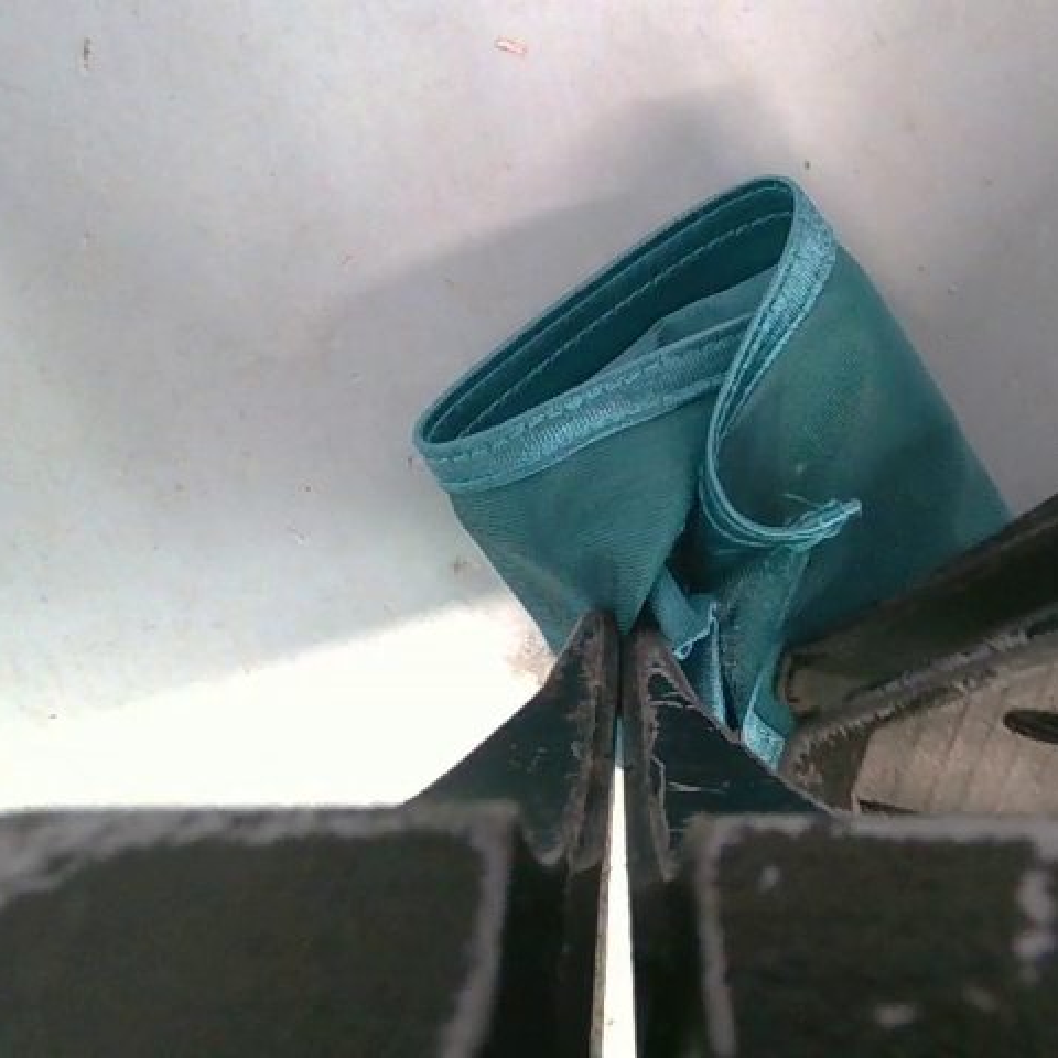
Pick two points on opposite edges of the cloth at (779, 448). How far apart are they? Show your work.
True size ≈ 7.9 cm
Edge pixels: (538, 627), (912, 351)
Size in the image = √((912 - 538)² + (627 - 351)²) = 465 px
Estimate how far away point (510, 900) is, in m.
0.04
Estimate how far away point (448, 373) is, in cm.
15.3
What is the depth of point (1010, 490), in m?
0.19
